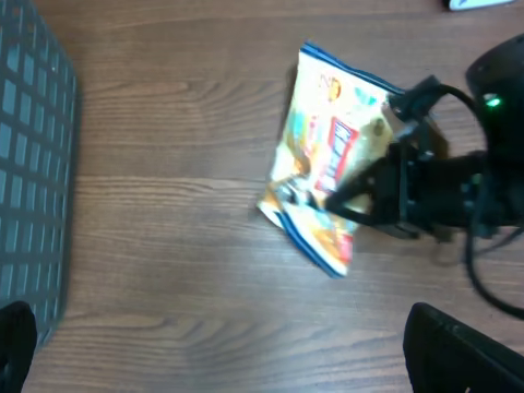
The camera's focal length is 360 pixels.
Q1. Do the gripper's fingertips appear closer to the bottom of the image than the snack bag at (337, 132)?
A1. Yes

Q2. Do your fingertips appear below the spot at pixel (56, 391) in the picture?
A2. No

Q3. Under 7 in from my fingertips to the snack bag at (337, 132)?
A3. No

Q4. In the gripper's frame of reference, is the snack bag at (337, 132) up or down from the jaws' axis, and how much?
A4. 1.3 in down

